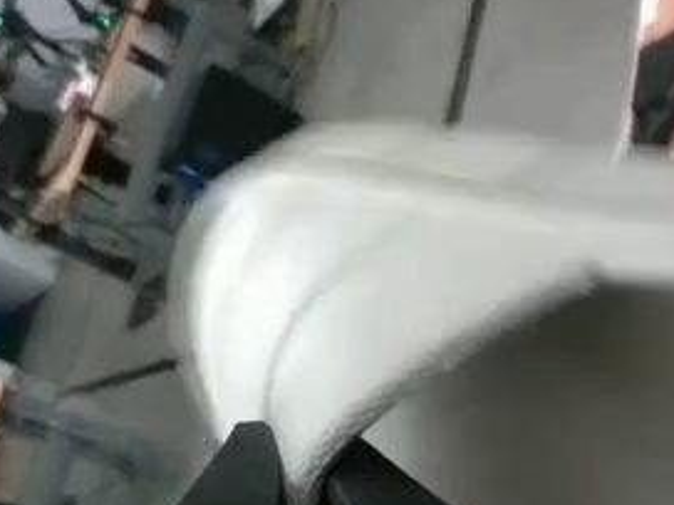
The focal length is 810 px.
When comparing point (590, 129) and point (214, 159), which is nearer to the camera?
point (590, 129)

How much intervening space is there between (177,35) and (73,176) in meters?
0.918

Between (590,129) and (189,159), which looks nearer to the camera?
(590,129)

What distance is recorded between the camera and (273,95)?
3.922 m

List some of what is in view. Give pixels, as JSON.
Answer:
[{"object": "grey slide", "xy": [266, 397]}]

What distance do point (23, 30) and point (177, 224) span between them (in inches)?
47.70

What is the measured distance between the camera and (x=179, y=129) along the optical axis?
11.173 feet

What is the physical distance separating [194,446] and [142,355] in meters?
1.089

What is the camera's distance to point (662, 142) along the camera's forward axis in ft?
2.135

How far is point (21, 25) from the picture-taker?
378.1cm

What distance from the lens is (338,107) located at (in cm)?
346.8

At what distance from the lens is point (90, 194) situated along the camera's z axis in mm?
3460

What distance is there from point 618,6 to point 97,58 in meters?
2.260

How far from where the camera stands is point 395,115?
120.28 inches

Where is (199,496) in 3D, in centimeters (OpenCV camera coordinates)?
(-1.4, 2.5, 7.8)

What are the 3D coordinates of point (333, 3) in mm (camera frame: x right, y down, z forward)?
(-41, -1210, 4071)

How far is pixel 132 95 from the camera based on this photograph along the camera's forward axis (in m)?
3.716
